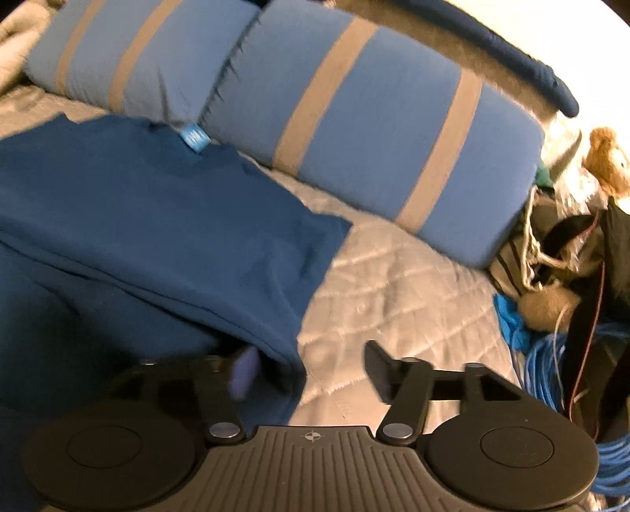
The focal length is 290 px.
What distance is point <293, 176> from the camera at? Approximately 45.1 centimeters.
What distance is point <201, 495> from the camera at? Approximately 3.7 centimeters.
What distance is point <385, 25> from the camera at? Approximately 41.7 centimeters.
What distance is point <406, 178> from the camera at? Approximately 41.6 centimeters.
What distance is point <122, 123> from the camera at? Approximately 33.0 centimeters.
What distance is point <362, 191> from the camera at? Approximately 43.5 centimeters.
